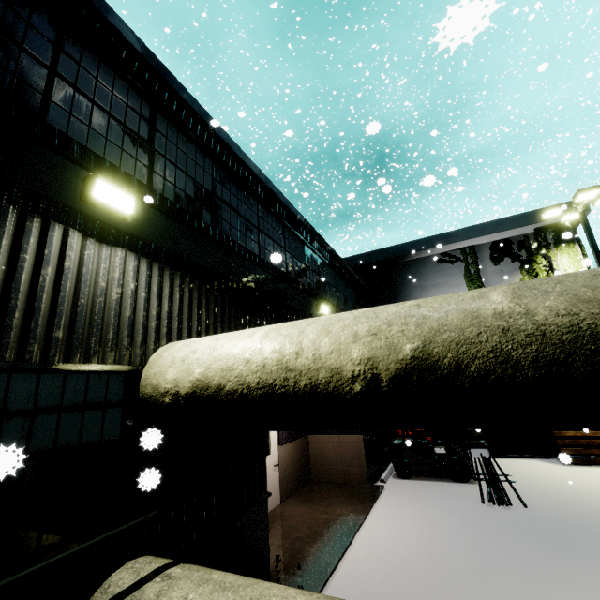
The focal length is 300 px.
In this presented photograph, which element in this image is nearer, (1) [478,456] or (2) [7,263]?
(2) [7,263]

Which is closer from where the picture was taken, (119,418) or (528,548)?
(119,418)

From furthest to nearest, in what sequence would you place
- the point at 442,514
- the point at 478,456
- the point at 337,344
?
the point at 478,456, the point at 442,514, the point at 337,344

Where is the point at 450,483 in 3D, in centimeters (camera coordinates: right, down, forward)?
(475, 578, 946)

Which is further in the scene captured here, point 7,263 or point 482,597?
point 482,597

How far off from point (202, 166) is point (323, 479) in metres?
10.2

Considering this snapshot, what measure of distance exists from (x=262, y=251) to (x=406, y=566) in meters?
6.54

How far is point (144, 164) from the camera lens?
404 centimetres

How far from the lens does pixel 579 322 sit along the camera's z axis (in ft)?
5.81

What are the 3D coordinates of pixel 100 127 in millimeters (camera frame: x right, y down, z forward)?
(-2354, -2044, 3545)

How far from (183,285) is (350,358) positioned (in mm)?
2712

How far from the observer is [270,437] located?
28.7 ft

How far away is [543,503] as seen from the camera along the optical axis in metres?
7.53

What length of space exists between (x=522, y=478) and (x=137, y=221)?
493 inches

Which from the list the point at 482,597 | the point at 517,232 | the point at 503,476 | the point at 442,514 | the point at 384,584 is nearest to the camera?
the point at 482,597

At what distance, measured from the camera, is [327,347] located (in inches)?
95.7

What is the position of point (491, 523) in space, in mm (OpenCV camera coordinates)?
(4301, 5016, 6730)

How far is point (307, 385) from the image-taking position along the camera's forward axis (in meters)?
2.43

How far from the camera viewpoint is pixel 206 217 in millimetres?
5012

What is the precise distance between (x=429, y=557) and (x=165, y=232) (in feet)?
23.9

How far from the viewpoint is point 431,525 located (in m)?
6.84

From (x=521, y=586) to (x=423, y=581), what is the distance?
57.5 inches

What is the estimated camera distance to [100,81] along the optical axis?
366 cm
